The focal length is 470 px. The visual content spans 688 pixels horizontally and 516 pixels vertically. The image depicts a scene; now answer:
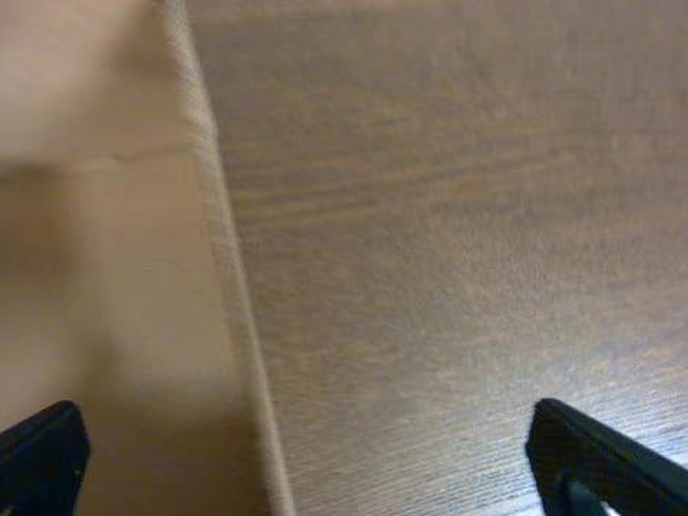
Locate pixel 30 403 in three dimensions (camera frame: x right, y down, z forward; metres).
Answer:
(-0.125, 0.058, 0.176)

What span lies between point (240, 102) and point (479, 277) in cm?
13.6

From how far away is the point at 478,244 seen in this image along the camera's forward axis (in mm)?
218

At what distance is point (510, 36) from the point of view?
0.788ft

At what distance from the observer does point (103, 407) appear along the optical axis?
0.592ft

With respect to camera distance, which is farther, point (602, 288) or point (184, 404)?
point (602, 288)

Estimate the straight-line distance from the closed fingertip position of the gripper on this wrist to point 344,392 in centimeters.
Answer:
10.5

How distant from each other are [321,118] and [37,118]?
4.55 inches

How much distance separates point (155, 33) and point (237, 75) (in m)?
0.085

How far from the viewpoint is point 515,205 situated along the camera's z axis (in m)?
0.224

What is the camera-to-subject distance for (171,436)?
18.3 centimetres

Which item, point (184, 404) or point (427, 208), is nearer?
point (184, 404)

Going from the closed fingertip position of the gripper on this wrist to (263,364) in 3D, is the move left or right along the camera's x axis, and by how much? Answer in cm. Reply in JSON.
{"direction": "left", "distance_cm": 2.7}

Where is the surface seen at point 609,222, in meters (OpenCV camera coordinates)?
(0.127, -0.017, 0.230)

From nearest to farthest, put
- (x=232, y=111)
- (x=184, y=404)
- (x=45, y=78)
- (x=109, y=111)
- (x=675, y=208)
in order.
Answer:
(x=45, y=78) → (x=109, y=111) → (x=184, y=404) → (x=232, y=111) → (x=675, y=208)

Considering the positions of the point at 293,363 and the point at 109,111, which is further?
the point at 293,363

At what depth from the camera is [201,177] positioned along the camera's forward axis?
7.98 inches

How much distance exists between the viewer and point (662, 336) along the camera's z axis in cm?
22.4

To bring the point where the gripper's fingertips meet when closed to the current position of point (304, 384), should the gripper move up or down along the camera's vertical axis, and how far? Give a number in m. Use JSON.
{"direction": "down", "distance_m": 0.019}

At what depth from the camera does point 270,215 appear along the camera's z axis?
0.673 ft

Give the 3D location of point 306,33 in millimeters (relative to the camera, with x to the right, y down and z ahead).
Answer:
(-19, -108, 224)

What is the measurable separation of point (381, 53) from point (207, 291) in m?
0.141

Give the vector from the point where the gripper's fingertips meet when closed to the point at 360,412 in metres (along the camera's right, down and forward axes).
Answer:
(0.014, 0.031, 0.101)

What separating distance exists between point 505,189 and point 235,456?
0.554 ft

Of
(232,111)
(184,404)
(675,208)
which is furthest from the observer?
(675,208)

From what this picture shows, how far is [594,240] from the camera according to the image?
22.7cm

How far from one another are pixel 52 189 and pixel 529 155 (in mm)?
219
